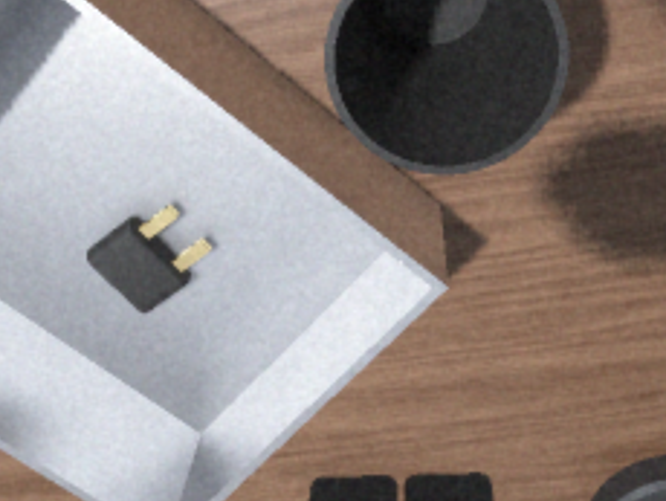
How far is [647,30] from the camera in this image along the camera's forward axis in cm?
34.6

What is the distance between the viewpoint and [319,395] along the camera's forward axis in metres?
0.36

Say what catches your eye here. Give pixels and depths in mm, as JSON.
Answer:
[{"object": "cup", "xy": [444, 53], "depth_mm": 342}, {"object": "charger", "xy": [143, 262], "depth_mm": 399}, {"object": "bin", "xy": [50, 175], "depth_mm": 397}]

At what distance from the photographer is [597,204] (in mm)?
387

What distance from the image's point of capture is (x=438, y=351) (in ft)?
1.42

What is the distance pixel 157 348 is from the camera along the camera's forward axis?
44.0 centimetres

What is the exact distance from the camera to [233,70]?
1.093 feet

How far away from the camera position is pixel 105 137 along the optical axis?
0.39 m

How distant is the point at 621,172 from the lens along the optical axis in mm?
379
